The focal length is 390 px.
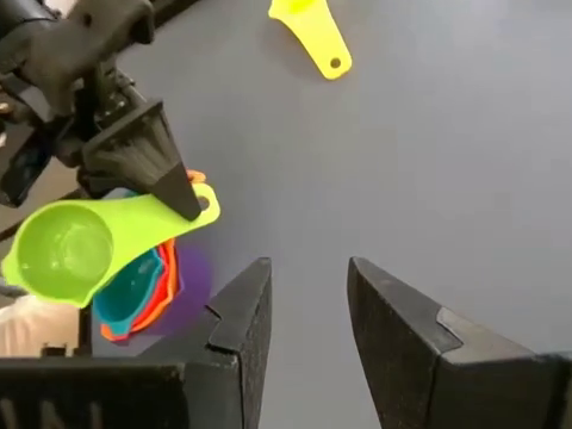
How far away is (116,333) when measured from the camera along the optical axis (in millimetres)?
281

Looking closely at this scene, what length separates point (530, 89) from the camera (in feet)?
0.907

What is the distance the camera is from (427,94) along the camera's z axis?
0.311m

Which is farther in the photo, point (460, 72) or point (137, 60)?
point (137, 60)

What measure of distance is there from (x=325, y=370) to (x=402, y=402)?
210mm

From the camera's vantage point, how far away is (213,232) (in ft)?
1.167

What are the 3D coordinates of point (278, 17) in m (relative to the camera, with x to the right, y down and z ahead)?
(-0.008, -0.194, 0.384)

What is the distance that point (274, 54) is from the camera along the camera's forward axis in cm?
40.3

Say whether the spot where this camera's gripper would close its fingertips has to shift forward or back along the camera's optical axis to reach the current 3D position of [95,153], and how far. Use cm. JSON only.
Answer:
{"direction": "forward", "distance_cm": 12.1}

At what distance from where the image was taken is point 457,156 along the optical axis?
28.3 centimetres

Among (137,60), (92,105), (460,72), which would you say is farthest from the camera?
(137,60)

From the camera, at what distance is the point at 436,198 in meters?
0.279

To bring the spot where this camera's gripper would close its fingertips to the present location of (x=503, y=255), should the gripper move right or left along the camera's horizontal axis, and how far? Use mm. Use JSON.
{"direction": "right", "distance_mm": 128}

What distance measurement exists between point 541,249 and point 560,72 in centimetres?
12.9

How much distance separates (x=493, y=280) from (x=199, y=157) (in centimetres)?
28.4

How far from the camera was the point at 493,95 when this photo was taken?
0.287 meters

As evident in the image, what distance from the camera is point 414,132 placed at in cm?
30.4

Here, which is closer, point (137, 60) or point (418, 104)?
point (418, 104)

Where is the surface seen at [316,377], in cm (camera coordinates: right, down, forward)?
(2.1, 11.3, 27.2)

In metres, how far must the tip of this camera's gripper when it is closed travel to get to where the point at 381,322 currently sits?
0.029

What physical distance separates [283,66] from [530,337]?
1.020 ft

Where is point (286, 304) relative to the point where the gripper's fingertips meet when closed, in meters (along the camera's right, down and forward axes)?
(-0.009, 0.050, 0.191)

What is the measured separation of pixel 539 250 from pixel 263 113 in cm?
25.5

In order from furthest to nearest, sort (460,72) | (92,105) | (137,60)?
(137,60) > (460,72) > (92,105)

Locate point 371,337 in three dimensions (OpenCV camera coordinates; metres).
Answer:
(0.019, 0.028, 0.088)

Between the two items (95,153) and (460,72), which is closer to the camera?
(95,153)

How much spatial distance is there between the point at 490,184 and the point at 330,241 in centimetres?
11.8
